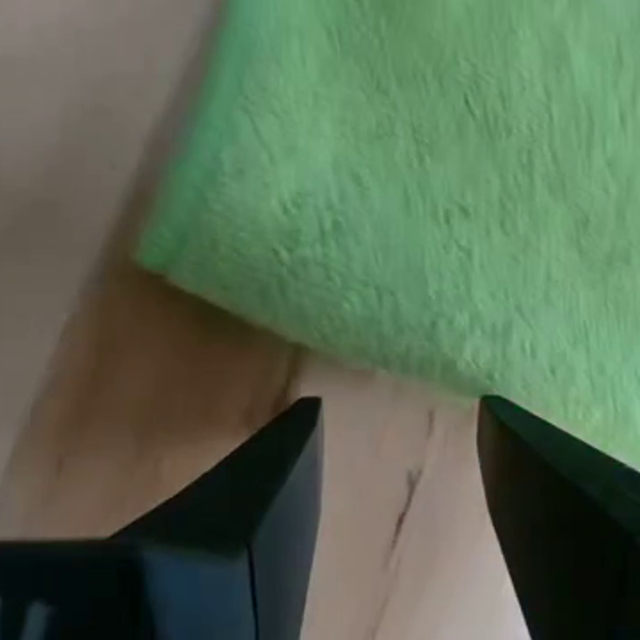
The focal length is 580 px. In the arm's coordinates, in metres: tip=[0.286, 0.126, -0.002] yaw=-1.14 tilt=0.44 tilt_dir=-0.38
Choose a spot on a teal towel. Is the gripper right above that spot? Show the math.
Teal towel: pixel (550, 201)
Going straight down, the gripper lands at: (385, 408)
Offset right in the image ≈ 0.041 m
Offset up in the image ≈ 0.045 m
Image right, in the arm's axes = (cos(yaw), sin(yaw)) = (cos(-1.14), sin(-1.14)) = (0.418, -0.909)
Image up, in the arm's axes = (-sin(yaw), cos(yaw)) = (0.909, 0.418)
Move = offset right × image right + offset up × image up = 0.041 × (0.418, -0.909) + 0.045 × (0.909, 0.418) = (0.058, -0.018) m
Target = tip + move = (0.286, 0.126) + (0.058, -0.018) = (0.344, 0.108) m
Distance to move = √(0.058² + (-0.018)²) = 0.061 m
Lined up (within 0.02 m)? 0.061 ≥ 0.02, so no
